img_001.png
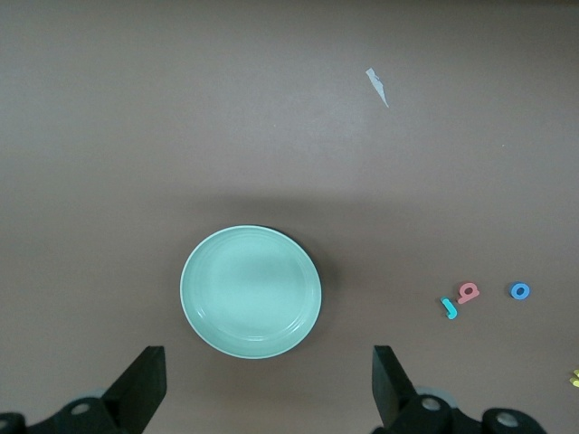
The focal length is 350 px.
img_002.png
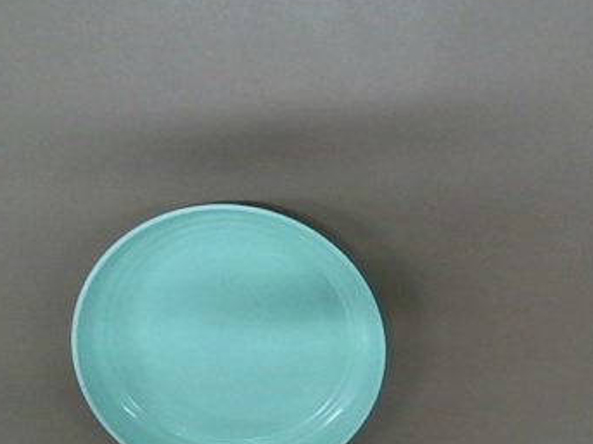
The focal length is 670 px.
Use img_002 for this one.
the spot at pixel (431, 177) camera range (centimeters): 41.7
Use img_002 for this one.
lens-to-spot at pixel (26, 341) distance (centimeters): 45.1
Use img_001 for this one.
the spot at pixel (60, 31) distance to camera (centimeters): 46.1
